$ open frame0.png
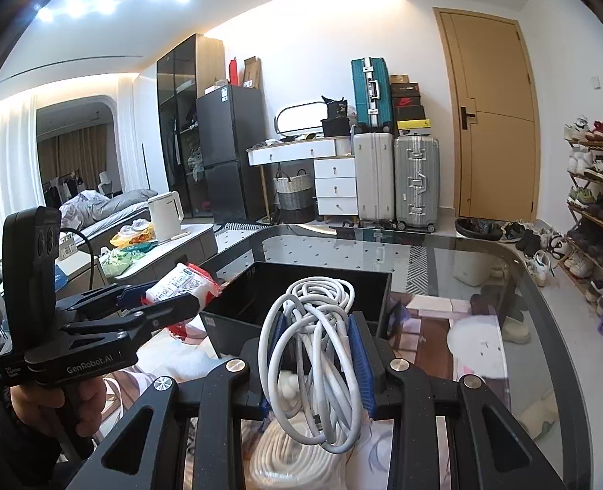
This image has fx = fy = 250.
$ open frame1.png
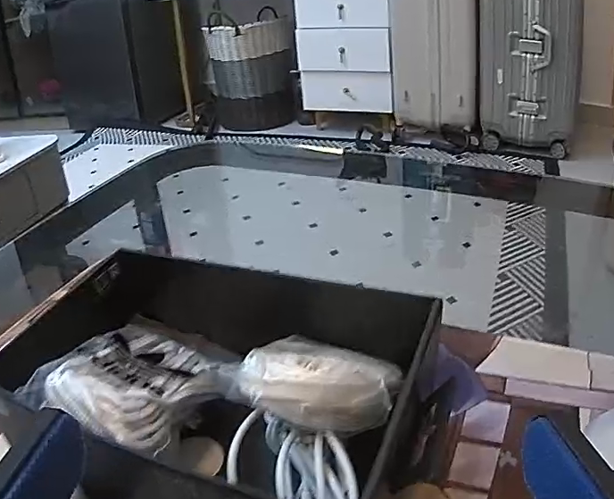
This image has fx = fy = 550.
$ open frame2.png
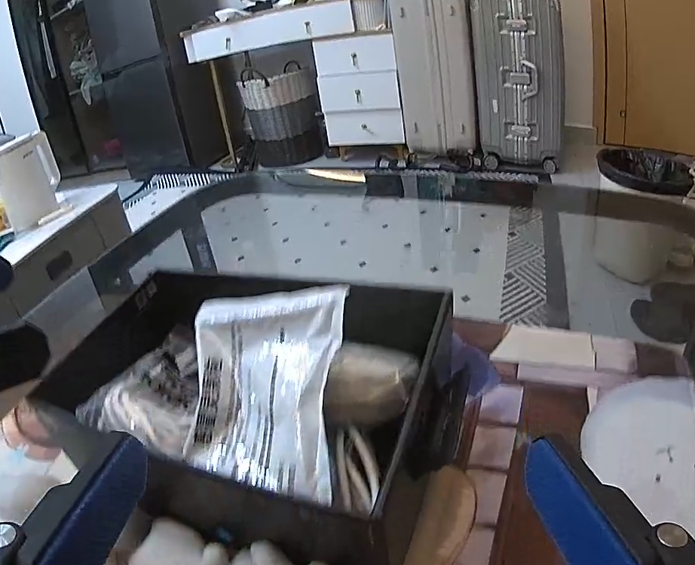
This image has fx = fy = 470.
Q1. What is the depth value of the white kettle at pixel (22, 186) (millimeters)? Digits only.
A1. 925

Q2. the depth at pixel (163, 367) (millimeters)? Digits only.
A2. 214

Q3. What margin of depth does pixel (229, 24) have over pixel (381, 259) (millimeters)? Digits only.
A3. 1378

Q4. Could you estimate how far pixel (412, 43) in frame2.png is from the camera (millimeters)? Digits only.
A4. 1616

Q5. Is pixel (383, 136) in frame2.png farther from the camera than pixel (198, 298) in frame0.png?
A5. yes

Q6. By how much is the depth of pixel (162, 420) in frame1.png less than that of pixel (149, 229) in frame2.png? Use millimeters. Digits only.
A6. 341

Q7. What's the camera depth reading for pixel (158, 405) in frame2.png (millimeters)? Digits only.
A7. 182

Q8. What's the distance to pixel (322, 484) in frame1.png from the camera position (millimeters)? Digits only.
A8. 172

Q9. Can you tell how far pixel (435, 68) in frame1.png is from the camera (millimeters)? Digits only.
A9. 1764

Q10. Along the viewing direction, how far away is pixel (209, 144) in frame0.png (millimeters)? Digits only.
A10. 2285

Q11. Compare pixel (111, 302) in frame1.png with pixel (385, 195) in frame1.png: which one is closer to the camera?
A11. pixel (111, 302) in frame1.png

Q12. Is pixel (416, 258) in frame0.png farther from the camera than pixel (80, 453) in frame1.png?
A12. yes

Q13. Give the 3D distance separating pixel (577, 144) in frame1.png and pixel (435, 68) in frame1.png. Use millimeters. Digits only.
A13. 623

